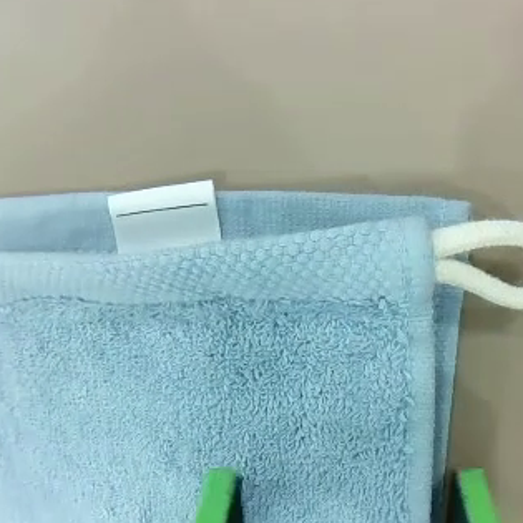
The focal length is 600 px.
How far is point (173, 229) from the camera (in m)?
0.153
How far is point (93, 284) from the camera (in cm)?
15.3
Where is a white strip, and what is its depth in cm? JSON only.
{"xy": [464, 238], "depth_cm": 12.9}
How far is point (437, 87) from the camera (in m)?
0.135
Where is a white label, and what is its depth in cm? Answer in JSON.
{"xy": [171, 216], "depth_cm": 15.2}
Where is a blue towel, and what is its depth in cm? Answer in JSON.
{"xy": [24, 394], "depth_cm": 17.2}
